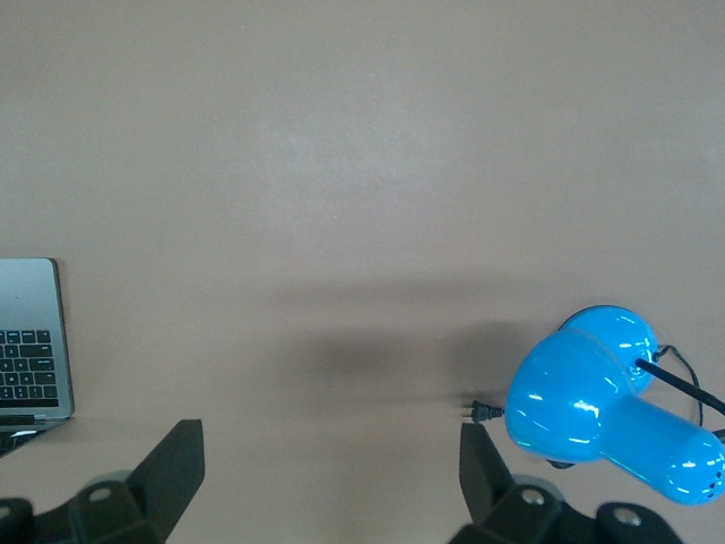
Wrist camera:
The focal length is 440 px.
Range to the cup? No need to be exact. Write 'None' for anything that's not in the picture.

None

